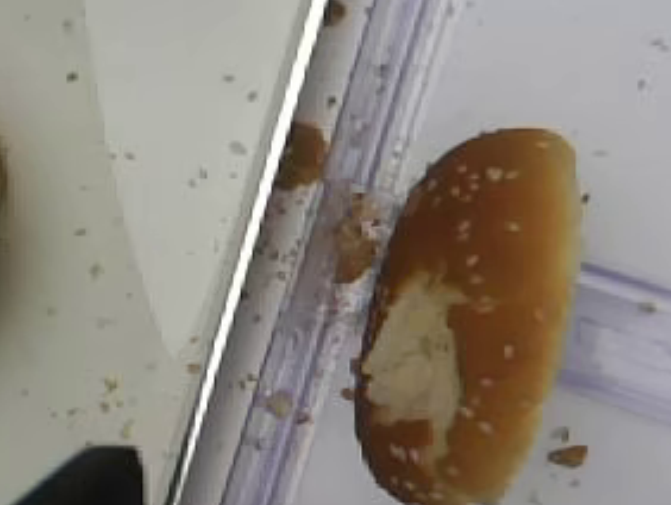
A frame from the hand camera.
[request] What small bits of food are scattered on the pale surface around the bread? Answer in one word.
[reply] Crumbs
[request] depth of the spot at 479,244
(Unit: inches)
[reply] 9.1
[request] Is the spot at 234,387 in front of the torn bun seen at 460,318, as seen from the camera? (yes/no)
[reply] no
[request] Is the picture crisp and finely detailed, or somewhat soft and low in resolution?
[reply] The picture is somewhat soft and low in resolution.
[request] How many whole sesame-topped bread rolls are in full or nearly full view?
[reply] There is one sesame-topped roll.
